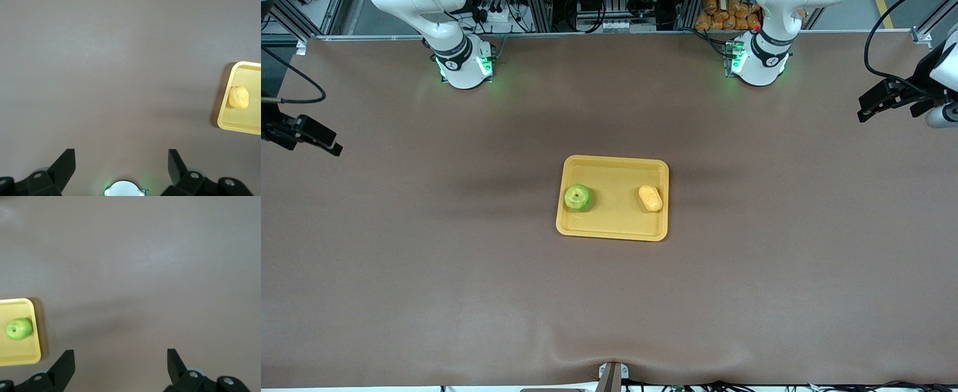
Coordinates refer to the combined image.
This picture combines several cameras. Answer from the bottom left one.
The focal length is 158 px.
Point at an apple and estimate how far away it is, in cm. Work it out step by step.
Position in the image: (18, 328)
Edge pixels: (18, 318), (18, 340)
Apparent size = 340 − 318 = 22 px
Actual size ≈ 8.1 cm
Distance = focal length × actual size / apparent size = 158 × 8.1 / 22 = 58.2 cm
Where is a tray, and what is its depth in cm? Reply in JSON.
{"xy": [16, 353], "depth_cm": 64.5}
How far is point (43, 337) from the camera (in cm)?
64.1
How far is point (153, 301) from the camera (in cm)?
61.5
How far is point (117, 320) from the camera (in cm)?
62.6
